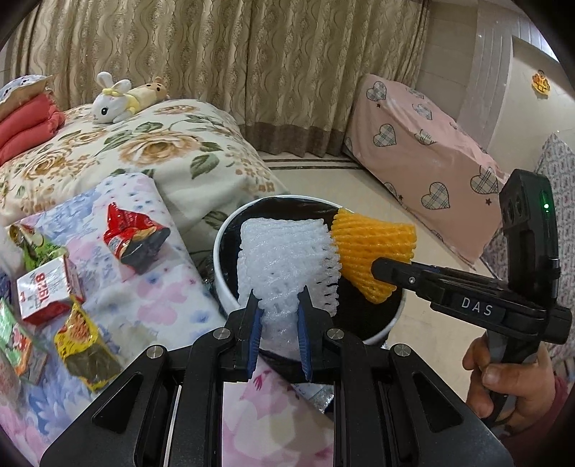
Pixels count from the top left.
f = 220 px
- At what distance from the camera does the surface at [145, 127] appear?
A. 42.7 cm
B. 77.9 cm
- A
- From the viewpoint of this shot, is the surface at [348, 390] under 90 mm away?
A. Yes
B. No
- A
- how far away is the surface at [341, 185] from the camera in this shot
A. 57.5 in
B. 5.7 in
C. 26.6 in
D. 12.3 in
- A
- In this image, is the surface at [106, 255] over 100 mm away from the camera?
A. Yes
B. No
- A
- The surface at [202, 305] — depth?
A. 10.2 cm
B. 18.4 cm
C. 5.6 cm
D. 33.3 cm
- B
